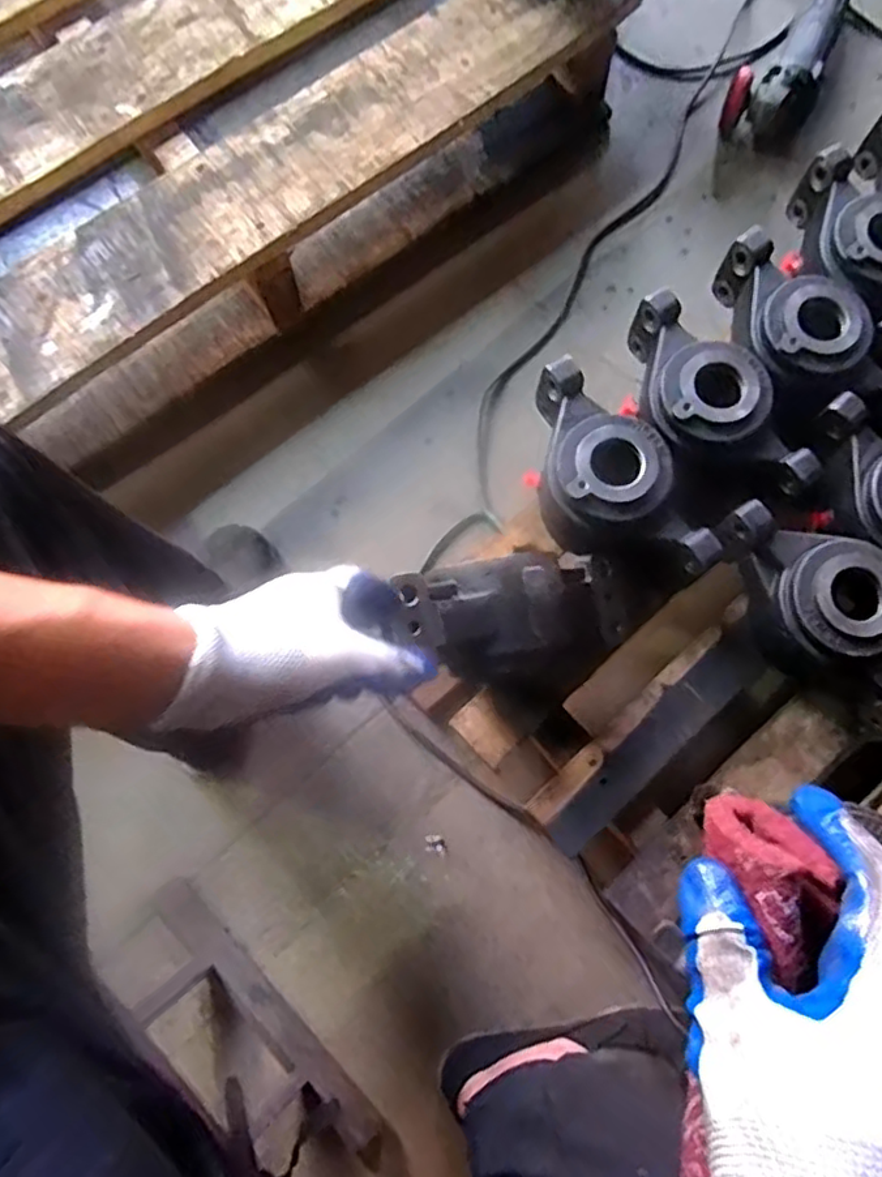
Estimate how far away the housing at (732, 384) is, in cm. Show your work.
Edge pixels: (634, 317), (811, 488)
Physical size ≈ 22.8 cm
Apparent size = √((811 − 634)² + (488 − 317)²) = 246 px
Focal length ≈ 740 px
Depth = focal length × physical size ÷ apparent size = 740 × 22.8 ÷ 246 = 68.6 cm
